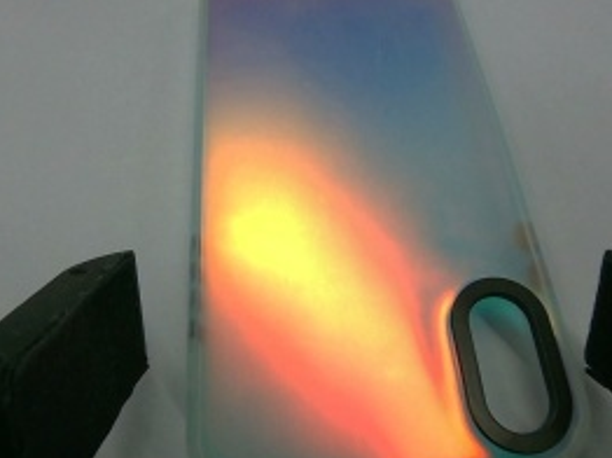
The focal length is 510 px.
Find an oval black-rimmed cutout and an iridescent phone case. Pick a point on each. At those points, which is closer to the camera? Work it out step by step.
Oval black-rimmed cutout: at (533, 442), depth ≈ 9.9 cm
Iridescent phone case: at (365, 225), depth ≈ 12.2 cm
Comparison: 9.9 < 12.2
Closer: oval black-rimmed cutout
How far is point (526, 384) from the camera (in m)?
0.10
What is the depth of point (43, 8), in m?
0.16
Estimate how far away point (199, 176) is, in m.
0.13
